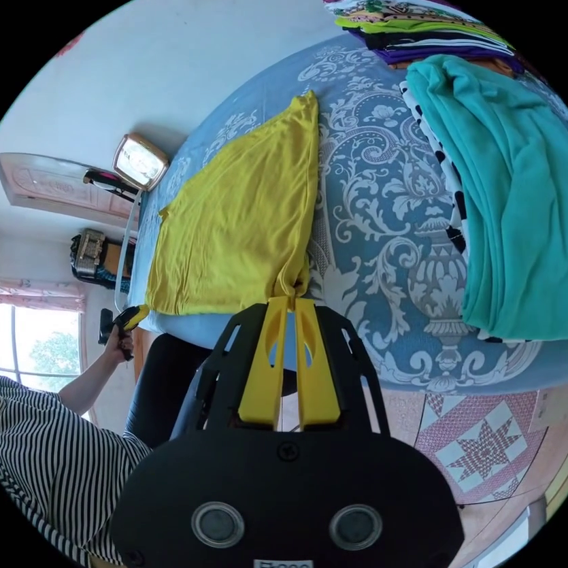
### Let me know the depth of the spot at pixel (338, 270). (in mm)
244

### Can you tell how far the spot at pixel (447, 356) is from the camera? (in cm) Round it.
14

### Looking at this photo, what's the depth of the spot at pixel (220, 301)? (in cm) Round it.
38

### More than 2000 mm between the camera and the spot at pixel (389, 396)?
nope

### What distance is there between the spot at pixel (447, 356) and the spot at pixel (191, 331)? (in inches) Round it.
21

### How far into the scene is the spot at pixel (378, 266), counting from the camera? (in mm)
213

